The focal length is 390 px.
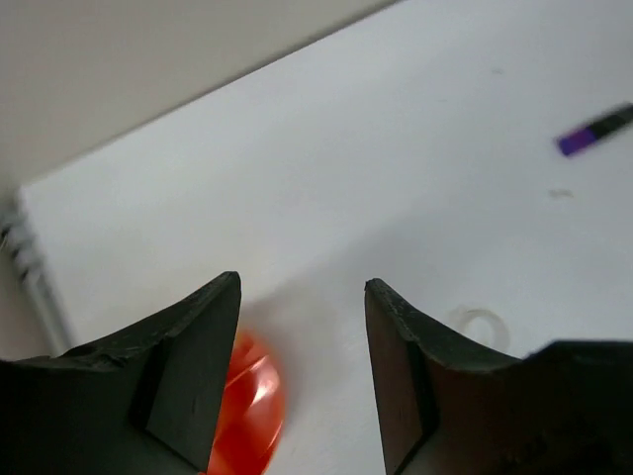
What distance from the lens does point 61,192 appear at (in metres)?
0.440

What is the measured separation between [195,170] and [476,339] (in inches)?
14.16

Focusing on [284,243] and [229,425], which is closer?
[229,425]

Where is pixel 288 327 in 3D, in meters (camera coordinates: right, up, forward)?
(-0.030, -0.090, 0.409)

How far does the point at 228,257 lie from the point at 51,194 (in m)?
0.220

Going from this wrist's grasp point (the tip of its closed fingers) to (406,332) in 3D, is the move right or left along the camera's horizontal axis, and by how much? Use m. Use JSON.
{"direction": "right", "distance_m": 0.027}

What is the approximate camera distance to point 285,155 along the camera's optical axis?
449 millimetres

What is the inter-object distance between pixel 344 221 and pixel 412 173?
0.097 m

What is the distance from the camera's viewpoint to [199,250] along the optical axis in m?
0.426

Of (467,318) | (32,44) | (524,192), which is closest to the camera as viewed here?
(32,44)

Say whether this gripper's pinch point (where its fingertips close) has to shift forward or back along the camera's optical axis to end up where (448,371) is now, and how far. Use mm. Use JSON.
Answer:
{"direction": "back", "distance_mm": 90}

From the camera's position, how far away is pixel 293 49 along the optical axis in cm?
47.1

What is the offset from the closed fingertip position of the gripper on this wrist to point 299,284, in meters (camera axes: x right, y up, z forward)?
(-0.013, -0.030, 0.269)

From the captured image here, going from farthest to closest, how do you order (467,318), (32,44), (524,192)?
(524,192) > (467,318) > (32,44)

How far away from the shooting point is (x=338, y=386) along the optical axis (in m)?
0.396

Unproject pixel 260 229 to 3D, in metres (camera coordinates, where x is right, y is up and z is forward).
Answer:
(-0.062, 0.013, 0.431)

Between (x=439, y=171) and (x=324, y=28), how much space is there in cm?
22.1

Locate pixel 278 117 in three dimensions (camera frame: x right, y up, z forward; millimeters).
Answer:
(-45, 146, 459)

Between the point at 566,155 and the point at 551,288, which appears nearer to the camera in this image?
the point at 551,288

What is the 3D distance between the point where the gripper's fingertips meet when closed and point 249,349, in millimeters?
220

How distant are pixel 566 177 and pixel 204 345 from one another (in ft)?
1.564

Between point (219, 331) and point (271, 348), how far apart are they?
0.297 meters

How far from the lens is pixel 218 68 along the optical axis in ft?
1.426

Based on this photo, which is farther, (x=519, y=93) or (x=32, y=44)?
(x=519, y=93)

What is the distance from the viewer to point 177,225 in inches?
16.99

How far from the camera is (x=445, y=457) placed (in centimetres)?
6.6

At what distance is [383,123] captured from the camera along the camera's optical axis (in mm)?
458
